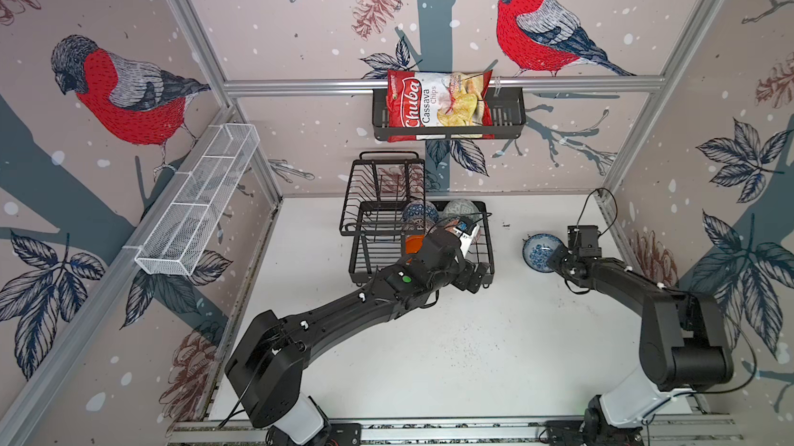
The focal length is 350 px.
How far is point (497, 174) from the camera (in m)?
1.244
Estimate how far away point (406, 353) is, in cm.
86.7
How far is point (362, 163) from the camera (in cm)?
99.9
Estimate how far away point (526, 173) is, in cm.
124.7
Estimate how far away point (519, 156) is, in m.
1.196
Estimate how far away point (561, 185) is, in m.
1.274
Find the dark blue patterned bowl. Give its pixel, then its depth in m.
(421, 213), 1.140 m
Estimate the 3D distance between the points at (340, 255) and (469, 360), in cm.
49.7
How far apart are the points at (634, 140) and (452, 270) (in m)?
0.811
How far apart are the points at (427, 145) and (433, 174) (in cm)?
12.9
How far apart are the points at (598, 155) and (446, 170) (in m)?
0.520
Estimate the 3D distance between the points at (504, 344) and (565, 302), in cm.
22.3
